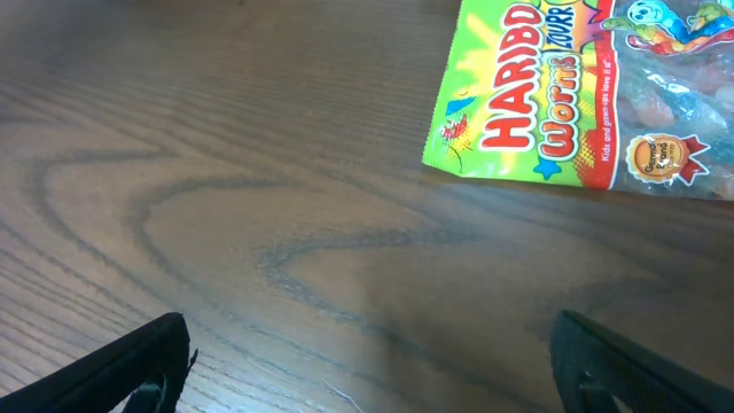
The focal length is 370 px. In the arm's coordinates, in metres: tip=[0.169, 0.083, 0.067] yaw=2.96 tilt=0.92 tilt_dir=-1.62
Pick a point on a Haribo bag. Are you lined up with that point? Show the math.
Haribo bag: pixel (585, 102)
Going straight down, the gripper lands at: (393, 366)
Error right in the picture: about 0.101 m
Error up in the picture: about 0.119 m
Picture right, in the arm's axes = (cos(yaw), sin(yaw)) = (cos(2.96), sin(2.96)) = (-0.984, 0.181)
Picture up, in the arm's axes = (-sin(yaw), cos(yaw)) = (-0.181, -0.984)
Move = error right * picture right + error up * picture up = 0.101 * (-0.984, 0.181) + 0.119 * (-0.181, -0.984) = (-0.121, -0.099) m
New position = tip + move = (0.169, 0.083) + (-0.121, -0.099) = (0.048, -0.016) m
Distance to move = sqrt((-0.121)^2 + (-0.099)^2) = 0.156 m
Lined up (within 0.02 m)? 0.156 >= 0.02, so no
